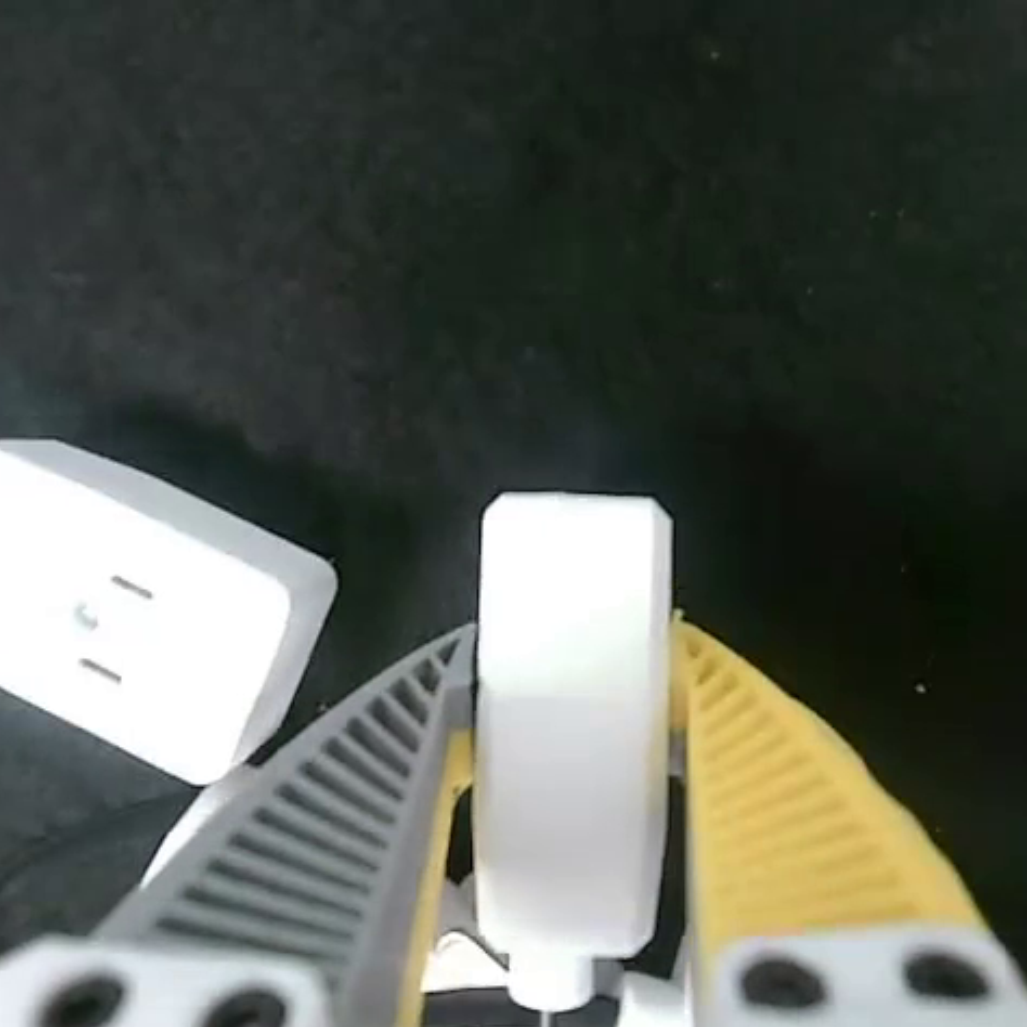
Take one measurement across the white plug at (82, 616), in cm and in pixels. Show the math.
Actual span ≈ 3.3 cm
Edge pixels: (39, 704), (152, 477)
Apparent span = √((152 − 39)² + (704 − 477)²) = 254 px
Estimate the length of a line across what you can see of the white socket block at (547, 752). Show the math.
Actual span ≈ 2.1 cm
Edge pixels: (478, 751), (666, 755)
Apparent span = √((666 − 478)² + (755 − 751)²) = 188 px
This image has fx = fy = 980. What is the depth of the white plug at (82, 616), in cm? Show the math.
Distance from the camera = focal length × actual span / apparent span = 980 × 3.3 / 254 = 12.7 cm
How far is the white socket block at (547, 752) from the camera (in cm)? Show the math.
Distance from the camera = focal length × actual span / apparent span = 980 × 2.1 / 188 = 10.9 cm
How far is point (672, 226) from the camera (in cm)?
13.1
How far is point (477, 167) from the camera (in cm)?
13.4
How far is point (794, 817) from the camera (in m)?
0.093
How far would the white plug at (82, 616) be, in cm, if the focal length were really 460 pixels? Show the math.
Distance from the camera = focal length × actual span / apparent span = 460 × 3.3 / 254 = 6.0 cm
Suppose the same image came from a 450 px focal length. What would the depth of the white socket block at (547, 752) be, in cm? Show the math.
Distance from the camera = focal length × actual span / apparent span = 450 × 2.1 / 188 = 5.0 cm
